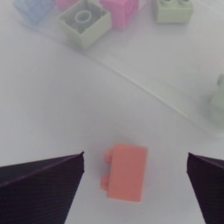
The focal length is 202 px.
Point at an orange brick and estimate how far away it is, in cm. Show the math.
Location: (126, 173)
Opposite edges: (108, 170), (143, 174)
Apparent size = √((143 − 108)² + (174 − 170)²) = 35 px
Actual size ≈ 1.9 cm
Depth = focal length × actual size ÷ apparent size = 202 × 1.9 ÷ 35 = 11.0 cm
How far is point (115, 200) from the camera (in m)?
0.127
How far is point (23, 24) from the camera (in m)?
0.169
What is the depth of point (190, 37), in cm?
17.0
